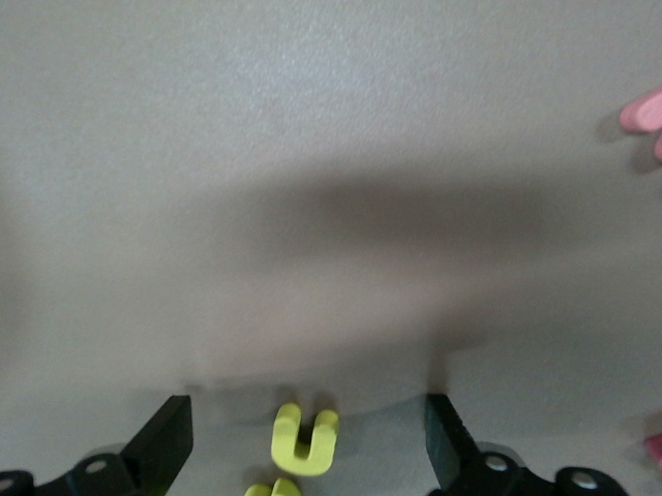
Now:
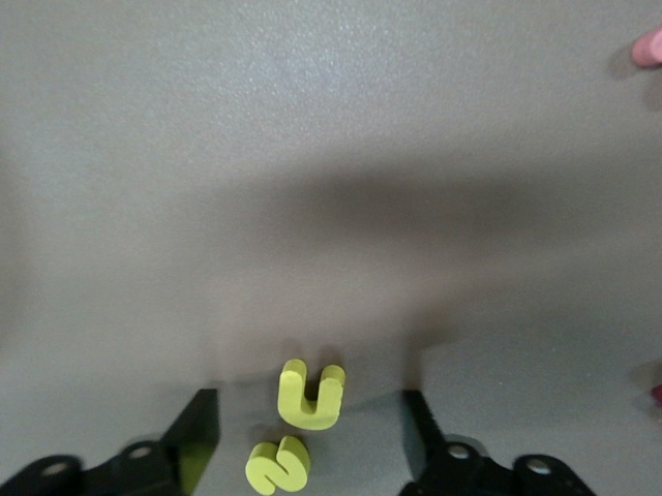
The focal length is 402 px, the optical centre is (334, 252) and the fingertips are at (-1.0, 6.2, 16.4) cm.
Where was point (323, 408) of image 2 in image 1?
[316, 455]
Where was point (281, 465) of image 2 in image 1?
out of view
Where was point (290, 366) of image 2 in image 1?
[283, 411]
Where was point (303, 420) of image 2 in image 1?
[296, 465]
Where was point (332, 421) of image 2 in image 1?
[326, 466]
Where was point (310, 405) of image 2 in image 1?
[303, 450]
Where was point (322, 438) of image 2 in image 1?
[315, 481]
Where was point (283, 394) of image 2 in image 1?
[277, 439]
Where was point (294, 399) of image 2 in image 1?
[287, 444]
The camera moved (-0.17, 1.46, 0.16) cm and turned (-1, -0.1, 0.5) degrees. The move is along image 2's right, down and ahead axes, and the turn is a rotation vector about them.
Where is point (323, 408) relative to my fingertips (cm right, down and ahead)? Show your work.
Same point in image 1: (316, 455)
Lens distortion: small
Corrected for the turn = (316, 455) rotated by (1, 0.1, -0.5) degrees = (319, 446)
Parallax in y = 446 - 408 = 38 px
Pixels from centre = 446 - 252 = 194 px
Depth = (focal length × move down - pixels from centre × move ahead) / parallax = (402 × 1.46 - 194 × 0.16) / 38 = (586.92 - 31.04) / 38 = 555.88 / 38 = 14.6 cm
Right of the camera = (x - centre x) × depth / focal length = (323 - 334) × 14.6 / 402 = -0.4 cm
Down from the camera = (y - centre y) × depth / focal length = (408 - 252) × 14.6 / 402 = 5.7 cm
Offset = (right, down, depth) - fingertips = (-0.4, 5.7, 14.6) - (-1.0, 6.2, 16.4) = (0.6, -0.5, -1.8) cm
Is that point where the fingertips would close? yes
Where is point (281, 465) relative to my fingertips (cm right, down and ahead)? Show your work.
Same point in image 1: out of view, so can't triangulate
Depth ≈ 15.4 cm
Right of the camera = (x - centre x) × depth / focal length = (281 - 334) × 15.4 / 402 = -2.0 cm
Down from the camera = (y - centre y) × depth / focal length = (465 - 252) × 15.4 / 402 = 8.2 cm
Offset = (right, down, depth) - fingertips = (-2.0, 8.2, 15.4) - (-1.0, 6.2, 16.4) = (-1.0, 2.0, -1.0) cm
Is that point where the fingertips would close? no
